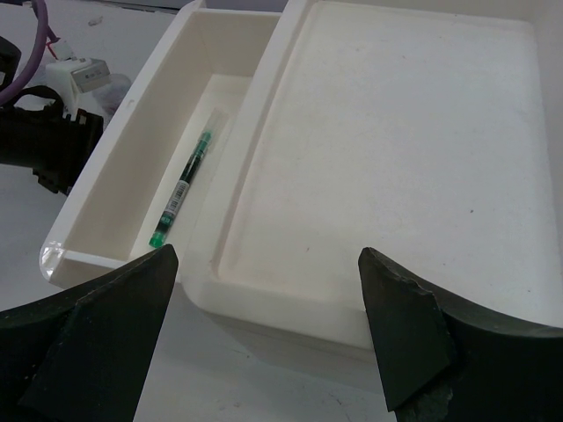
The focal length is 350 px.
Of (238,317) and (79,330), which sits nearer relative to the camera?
(79,330)

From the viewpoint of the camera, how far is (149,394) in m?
0.367

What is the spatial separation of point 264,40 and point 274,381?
339 mm

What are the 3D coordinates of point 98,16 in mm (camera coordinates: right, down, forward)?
(-371, -407, 691)

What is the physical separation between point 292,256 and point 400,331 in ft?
0.261

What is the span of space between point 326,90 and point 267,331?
155 mm

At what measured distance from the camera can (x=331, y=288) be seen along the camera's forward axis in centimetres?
16.4

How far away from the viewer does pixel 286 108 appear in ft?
0.719

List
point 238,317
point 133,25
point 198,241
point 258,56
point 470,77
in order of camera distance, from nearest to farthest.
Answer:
point 238,317 < point 198,241 < point 470,77 < point 258,56 < point 133,25

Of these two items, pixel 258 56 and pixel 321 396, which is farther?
pixel 321 396

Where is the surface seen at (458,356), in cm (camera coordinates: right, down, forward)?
(3.6, 2.8, 6.9)

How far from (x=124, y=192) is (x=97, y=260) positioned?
72 millimetres

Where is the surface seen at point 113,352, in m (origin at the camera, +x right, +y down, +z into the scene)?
(-0.047, 0.038, 0.096)

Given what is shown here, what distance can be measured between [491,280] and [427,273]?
0.095 feet

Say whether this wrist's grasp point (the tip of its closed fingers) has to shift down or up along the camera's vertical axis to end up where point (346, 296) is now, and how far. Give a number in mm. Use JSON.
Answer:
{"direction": "down", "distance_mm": 21}

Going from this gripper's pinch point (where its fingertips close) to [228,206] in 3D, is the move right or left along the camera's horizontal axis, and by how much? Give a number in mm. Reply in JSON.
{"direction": "left", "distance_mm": 22}

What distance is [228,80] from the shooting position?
350 millimetres

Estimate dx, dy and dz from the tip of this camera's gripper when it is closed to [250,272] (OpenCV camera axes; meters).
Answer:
(-0.009, 0.011, 0.021)

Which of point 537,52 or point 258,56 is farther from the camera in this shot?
point 258,56

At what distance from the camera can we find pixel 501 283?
160mm

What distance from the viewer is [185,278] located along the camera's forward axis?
0.163 m

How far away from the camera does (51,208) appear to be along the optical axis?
0.481m

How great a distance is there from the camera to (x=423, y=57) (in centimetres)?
23.1

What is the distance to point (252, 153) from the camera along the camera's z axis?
201 mm

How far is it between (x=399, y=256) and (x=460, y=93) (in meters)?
0.120

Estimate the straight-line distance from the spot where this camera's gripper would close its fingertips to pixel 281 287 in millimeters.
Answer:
25

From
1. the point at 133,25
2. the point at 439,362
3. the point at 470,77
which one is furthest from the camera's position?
the point at 133,25
